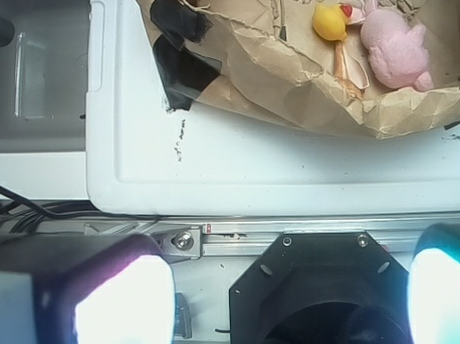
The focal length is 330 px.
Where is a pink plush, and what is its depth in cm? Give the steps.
Position in the image: (398, 47)
Opposite edges: (362, 42), (425, 33)
Apparent size = √((425 - 362)² + (42 - 33)²) = 64 px
Physical size ≈ 4.7 cm
Distance from the camera = focal length × physical size / apparent size = 330 × 4.7 / 64 = 24.2 cm
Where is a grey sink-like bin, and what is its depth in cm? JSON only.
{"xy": [24, 73], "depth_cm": 30.2}
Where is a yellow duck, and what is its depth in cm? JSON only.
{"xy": [330, 22], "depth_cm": 25.8}
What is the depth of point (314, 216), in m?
0.28
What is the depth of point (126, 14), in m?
0.29
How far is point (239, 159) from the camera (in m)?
0.28
